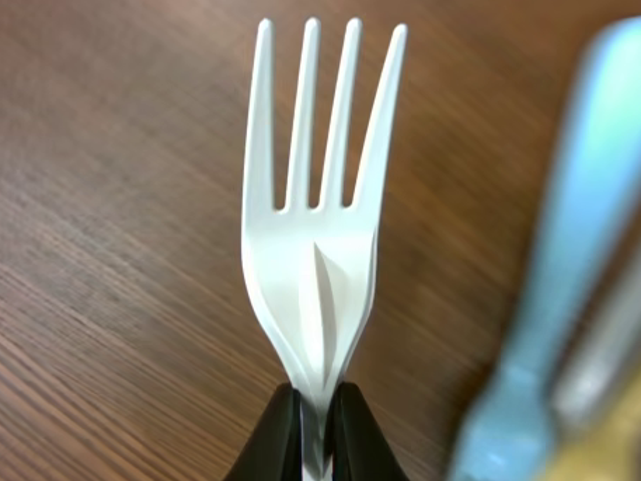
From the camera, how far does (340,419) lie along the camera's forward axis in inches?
2.92

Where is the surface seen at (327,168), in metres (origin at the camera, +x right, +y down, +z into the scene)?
(0.002, -0.020, 0.128)

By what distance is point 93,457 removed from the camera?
17.4cm

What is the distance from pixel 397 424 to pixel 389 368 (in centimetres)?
2.1

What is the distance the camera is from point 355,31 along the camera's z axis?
0.405ft

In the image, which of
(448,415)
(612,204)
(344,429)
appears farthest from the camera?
(448,415)

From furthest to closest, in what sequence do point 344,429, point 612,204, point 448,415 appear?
1. point 448,415
2. point 612,204
3. point 344,429

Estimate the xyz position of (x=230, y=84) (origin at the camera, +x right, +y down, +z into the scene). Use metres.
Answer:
(-0.026, -0.045, 0.132)

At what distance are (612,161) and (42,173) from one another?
0.170 meters

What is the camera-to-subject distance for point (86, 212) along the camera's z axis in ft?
0.486

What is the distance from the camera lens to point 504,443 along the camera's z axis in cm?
14.1

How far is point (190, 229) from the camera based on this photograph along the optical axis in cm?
14.5

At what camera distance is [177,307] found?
0.153 metres

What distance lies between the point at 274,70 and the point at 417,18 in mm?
41

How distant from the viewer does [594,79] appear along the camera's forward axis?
0.378ft

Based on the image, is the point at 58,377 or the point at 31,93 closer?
the point at 31,93

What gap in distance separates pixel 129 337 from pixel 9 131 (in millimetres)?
77

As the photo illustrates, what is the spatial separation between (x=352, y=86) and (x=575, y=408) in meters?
0.120

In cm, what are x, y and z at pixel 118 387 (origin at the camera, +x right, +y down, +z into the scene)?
(-7.3, 5.3, 16.4)

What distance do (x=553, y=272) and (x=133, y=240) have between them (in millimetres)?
129

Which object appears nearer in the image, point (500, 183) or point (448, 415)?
point (500, 183)

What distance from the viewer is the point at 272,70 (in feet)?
0.425
